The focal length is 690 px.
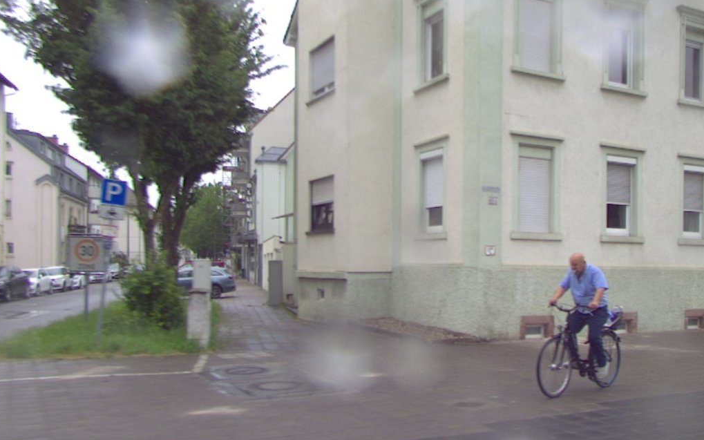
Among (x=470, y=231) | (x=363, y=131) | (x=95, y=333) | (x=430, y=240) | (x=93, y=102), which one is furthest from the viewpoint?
(x=363, y=131)

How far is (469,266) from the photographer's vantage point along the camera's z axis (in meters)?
14.1

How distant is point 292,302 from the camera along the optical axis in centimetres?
2333

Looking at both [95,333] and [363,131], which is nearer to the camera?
[95,333]

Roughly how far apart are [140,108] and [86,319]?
5532 mm

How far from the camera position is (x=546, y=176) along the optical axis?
14.8 m

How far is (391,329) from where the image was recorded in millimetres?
14671

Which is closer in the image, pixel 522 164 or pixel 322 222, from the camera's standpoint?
pixel 522 164

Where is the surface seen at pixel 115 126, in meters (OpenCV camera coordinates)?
(-4.53, -1.70, 13.72)

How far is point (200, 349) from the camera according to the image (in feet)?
39.4

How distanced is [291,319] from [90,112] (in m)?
7.41

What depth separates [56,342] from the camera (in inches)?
459

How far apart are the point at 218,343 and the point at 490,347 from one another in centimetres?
509

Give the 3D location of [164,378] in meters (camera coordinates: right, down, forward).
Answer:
(-2.42, 1.98, 8.95)

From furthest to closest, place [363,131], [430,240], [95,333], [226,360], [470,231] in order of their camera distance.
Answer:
[363,131]
[430,240]
[470,231]
[95,333]
[226,360]

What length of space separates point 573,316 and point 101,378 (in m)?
5.98

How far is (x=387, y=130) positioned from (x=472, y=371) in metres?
8.77

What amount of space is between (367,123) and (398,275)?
366 cm

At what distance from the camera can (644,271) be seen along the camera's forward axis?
51.8 feet

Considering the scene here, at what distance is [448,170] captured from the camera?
1502 cm

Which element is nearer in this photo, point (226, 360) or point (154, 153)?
point (226, 360)

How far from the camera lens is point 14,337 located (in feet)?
39.8

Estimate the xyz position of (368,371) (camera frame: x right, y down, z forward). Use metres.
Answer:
(0.23, 2.01, 9.33)
